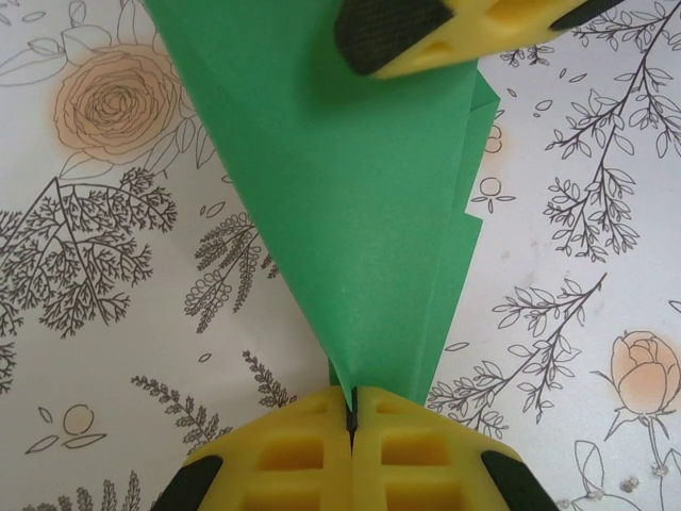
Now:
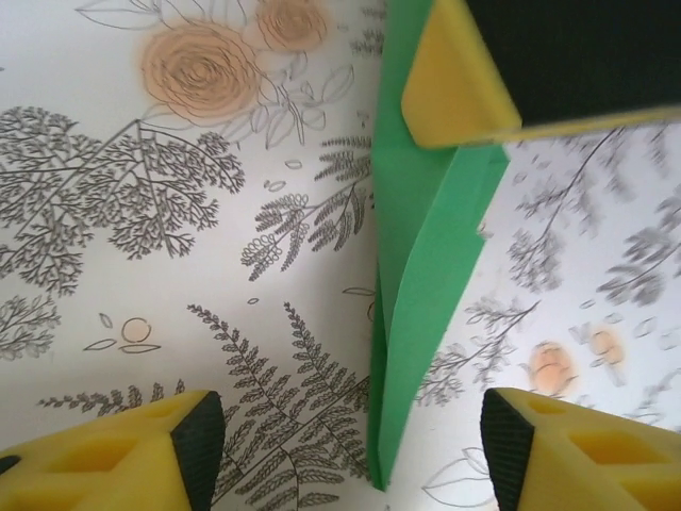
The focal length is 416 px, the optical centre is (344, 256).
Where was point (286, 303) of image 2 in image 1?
[245, 352]
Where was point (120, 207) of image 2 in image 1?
[48, 280]
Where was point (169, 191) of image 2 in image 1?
[96, 248]
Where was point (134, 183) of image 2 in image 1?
[59, 249]
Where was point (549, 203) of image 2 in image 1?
[597, 129]
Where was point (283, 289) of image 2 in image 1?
[239, 334]
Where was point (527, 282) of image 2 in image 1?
[582, 249]
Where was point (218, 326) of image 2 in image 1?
[168, 397]
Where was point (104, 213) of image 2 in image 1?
[32, 291]
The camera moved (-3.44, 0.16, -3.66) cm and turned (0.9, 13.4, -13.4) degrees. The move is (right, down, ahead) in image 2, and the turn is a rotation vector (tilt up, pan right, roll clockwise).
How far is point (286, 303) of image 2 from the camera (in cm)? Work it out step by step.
Same point in image 1: (245, 352)
Lens distortion: small
With the camera's turn undone = (245, 352) rotated by (-0.9, -13.4, 13.4) degrees = (111, 328)
Disparity in x = 111 - 286 = -175 px
Pixels from centre = 111 - 344 = -233 px
Depth = (focal length × move right - pixels from centre × move ahead) / disparity = (416 × (-3.44) - (-233) × (-3.66)) / (-175) = (-1431.04 - 852.78) / (-175) = -2283.82 / (-175) = 13.1 cm
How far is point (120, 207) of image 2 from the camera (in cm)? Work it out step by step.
Same point in image 1: (48, 280)
Lens distortion: small
With the camera's turn undone = (48, 280) rotated by (-0.9, -13.4, 13.4) degrees = (-128, 194)
Disparity in x = -128 - 120 = -248 px
Pixels from centre = -128 - 344 = -472 px
Depth = (focal length × move right - pixels from centre × move ahead) / disparity = (416 × (-3.44) - (-472) × (-3.66)) / (-248) = (-1431.04 - 1727.52) / (-248) = -3158.56 / (-248) = 12.7 cm
